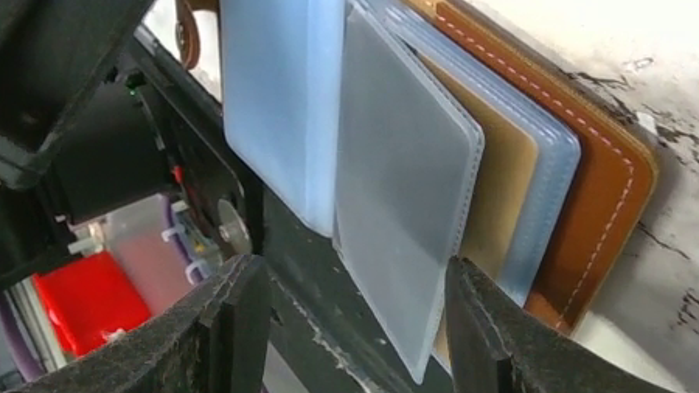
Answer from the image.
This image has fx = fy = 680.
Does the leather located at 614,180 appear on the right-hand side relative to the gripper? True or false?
true

